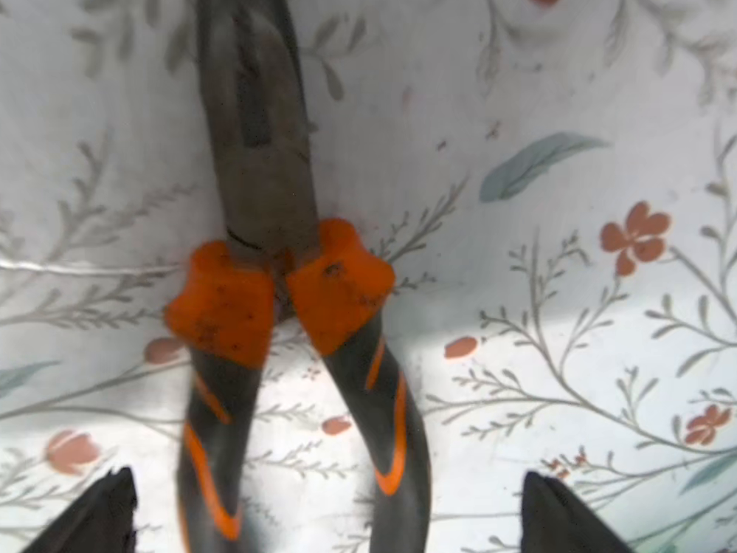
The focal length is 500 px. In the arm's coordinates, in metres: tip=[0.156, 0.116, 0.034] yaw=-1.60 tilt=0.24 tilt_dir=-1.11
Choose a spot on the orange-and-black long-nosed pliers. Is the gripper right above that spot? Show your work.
Orange-and-black long-nosed pliers: at (293, 255)
Where the gripper would land: (312, 396)
Offset right in the picture: about -0.005 m
Offset up in the picture: about 0.042 m
Picture right, in the arm's axes = (cos(yaw), sin(yaw)) = (cos(-1.60), sin(-1.60)) = (-0.029, -1.000)
Picture up, in the arm's axes = (-sin(yaw), cos(yaw)) = (1.000, -0.029)
Move = offset right * picture right + offset up * picture up = -0.005 * (-0.029, -1.000) + 0.042 * (1.000, -0.029) = (0.042, 0.004) m
Target = tip + move = (0.156, 0.116) + (0.042, 0.004) = (0.198, 0.120) m
Length of the move = sqrt(0.042^2 + 0.004^2) = 0.042 m
Lined up (within 0.02 m)? 0.042 >= 0.02, so no
